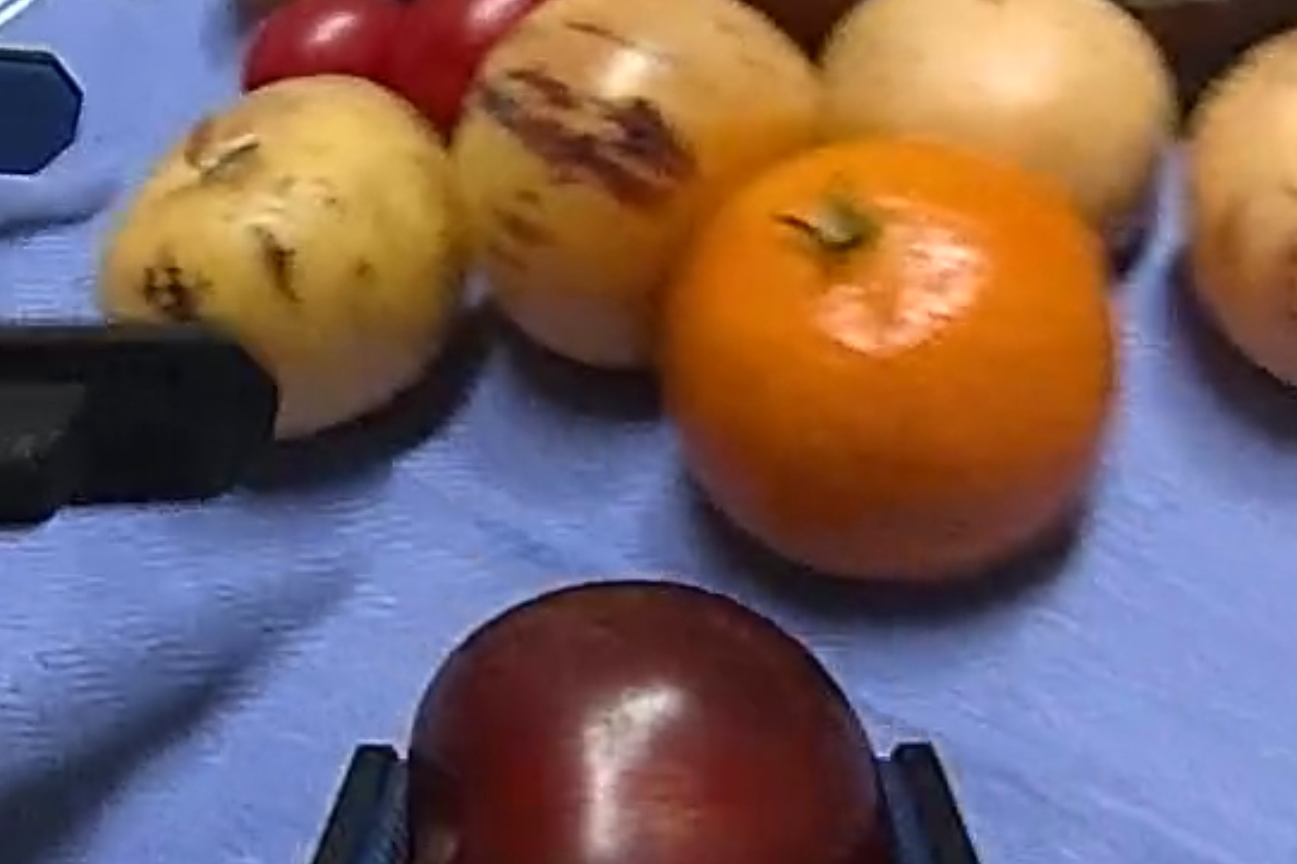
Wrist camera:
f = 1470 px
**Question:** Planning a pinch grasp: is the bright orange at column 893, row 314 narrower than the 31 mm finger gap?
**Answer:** no

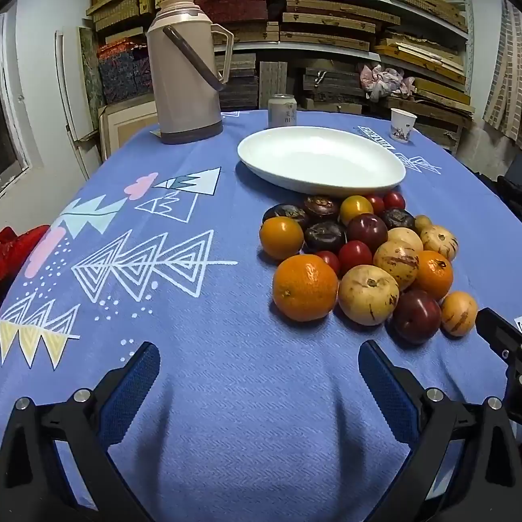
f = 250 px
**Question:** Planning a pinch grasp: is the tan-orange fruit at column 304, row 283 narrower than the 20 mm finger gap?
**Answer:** no

